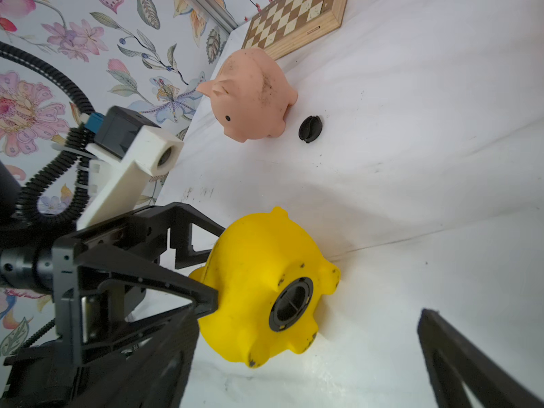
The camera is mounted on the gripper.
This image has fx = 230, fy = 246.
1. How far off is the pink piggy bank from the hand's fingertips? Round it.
0.27 m
